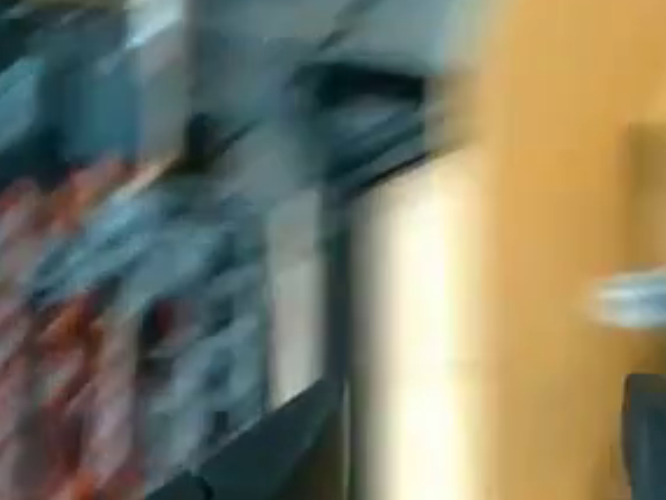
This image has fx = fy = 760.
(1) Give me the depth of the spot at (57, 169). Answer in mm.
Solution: Roughly 1957 millimeters.
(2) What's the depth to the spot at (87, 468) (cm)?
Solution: Roughly 190.2 centimeters.
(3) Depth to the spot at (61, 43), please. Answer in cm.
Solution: Roughly 202.3 centimeters.
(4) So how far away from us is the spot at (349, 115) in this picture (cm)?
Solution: Roughly 48.7 centimeters.
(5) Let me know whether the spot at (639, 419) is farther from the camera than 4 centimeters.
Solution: Yep.
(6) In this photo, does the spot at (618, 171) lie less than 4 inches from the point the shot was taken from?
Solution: Nope.
